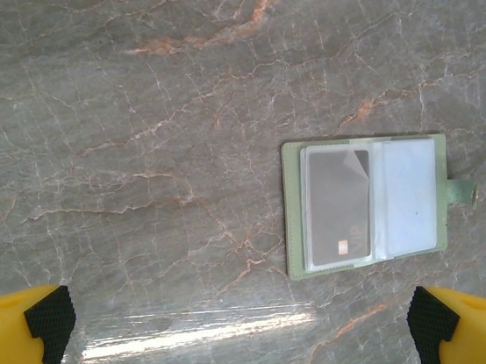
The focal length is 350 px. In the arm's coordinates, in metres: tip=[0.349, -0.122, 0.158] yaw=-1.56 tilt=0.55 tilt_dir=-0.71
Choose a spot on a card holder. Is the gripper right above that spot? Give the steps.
Card holder: pixel (411, 201)
Spot straight below the gripper: (161, 218)
Offset right in the picture: about 0.205 m
Offset up in the picture: about 0.000 m
Picture right, in the arm's axes = (cos(yaw), sin(yaw)) = (cos(-1.56), sin(-1.56)) = (0.011, -1.000)
Picture up, in the arm's axes = (-sin(yaw), cos(yaw)) = (1.000, 0.011)
Move = offset right * picture right + offset up * picture up = 0.205 * (0.011, -1.000) + 0.000 * (1.000, 0.011) = (0.002, -0.205) m
Target = tip + move = (0.349, -0.122) + (0.002, -0.205) = (0.351, -0.327) m
Distance to move = sqrt(0.002^2 + (-0.205)^2) = 0.205 m
Lined up (within 0.02 m)? 0.205 >= 0.02, so no
